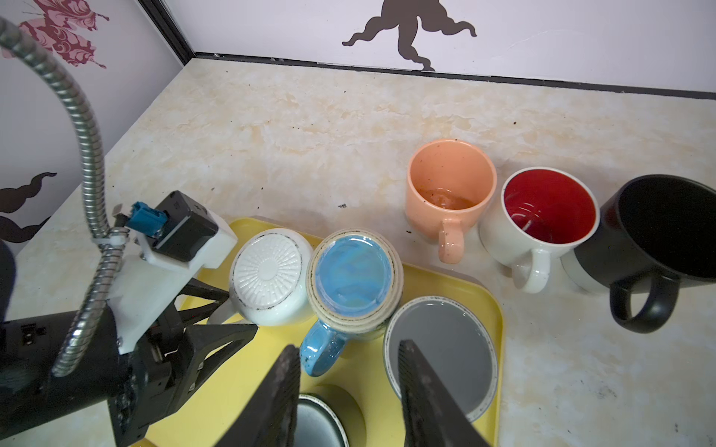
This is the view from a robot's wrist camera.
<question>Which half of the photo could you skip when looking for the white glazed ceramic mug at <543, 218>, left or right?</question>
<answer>left</answer>
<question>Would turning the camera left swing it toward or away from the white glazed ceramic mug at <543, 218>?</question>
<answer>away from</answer>
